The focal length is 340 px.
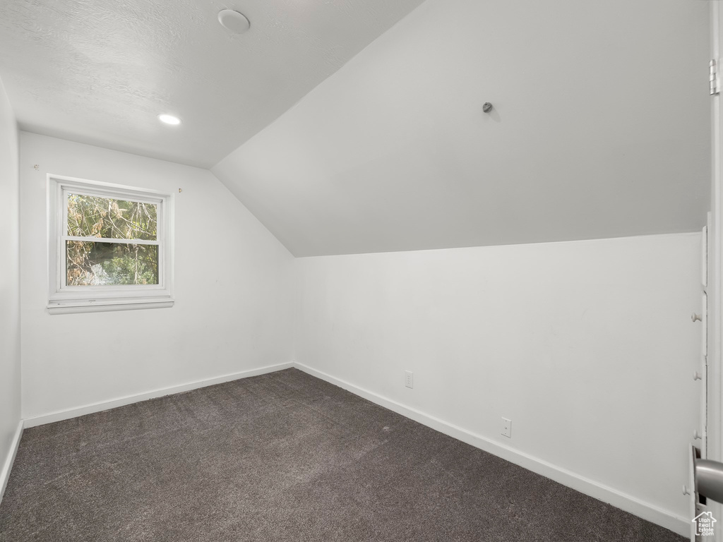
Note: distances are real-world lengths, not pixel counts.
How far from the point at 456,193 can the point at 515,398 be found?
4.35ft

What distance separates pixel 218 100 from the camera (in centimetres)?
212

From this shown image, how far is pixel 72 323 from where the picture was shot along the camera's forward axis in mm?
2820

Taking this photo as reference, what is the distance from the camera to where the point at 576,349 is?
1.88 meters

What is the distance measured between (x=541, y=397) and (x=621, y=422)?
388 mm

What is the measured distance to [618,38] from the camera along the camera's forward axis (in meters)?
1.14

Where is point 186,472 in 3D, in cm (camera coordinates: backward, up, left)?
(-206, -121, 105)

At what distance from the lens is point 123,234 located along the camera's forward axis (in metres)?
3.17

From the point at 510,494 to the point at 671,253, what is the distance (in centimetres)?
145

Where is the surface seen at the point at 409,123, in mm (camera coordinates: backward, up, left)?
(-1818, 782, -257)

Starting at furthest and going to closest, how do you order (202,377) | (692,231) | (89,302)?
1. (202,377)
2. (89,302)
3. (692,231)

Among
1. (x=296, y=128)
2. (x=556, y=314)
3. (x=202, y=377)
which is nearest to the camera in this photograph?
(x=556, y=314)

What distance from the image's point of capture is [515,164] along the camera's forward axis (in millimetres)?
1700

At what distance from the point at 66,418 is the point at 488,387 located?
332cm

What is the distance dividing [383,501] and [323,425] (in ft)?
3.12

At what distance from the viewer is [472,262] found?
2.36 m

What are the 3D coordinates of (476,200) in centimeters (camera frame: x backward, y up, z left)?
(-201, 42, -67)

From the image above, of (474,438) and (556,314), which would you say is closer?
(556,314)

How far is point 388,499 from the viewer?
1792 millimetres

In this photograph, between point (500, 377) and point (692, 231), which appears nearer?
point (692, 231)

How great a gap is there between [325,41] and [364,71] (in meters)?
0.23

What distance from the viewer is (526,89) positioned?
1.41 meters

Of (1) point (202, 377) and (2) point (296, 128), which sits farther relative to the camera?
(1) point (202, 377)
